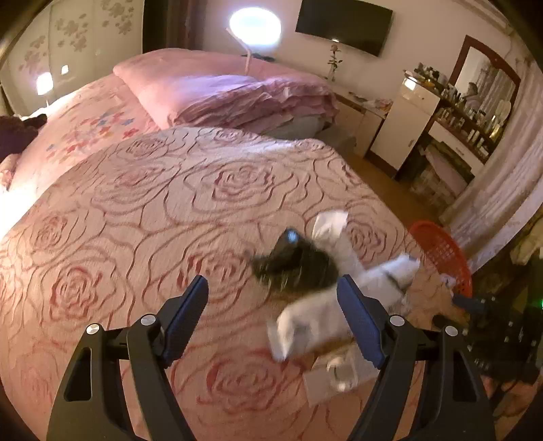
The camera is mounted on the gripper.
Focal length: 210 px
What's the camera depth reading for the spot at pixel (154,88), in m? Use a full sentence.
Seen from the camera, the spot at pixel (154,88) lies at a depth of 0.511 meters.

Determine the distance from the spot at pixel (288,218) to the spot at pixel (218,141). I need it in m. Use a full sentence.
The estimated distance from the spot at pixel (218,141) to the spot at pixel (288,218) is 0.193 meters.

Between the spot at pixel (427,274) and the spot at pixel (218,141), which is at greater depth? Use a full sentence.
Of the spot at pixel (427,274) and the spot at pixel (218,141), the one with the larger depth is the spot at pixel (218,141).

